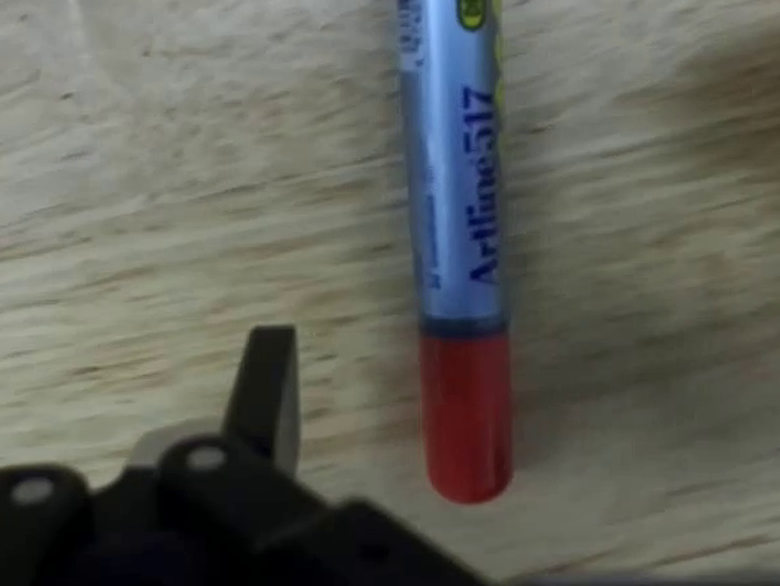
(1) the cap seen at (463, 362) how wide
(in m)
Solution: 0.017 m.
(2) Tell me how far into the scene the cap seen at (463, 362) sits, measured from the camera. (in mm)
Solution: 183 mm.
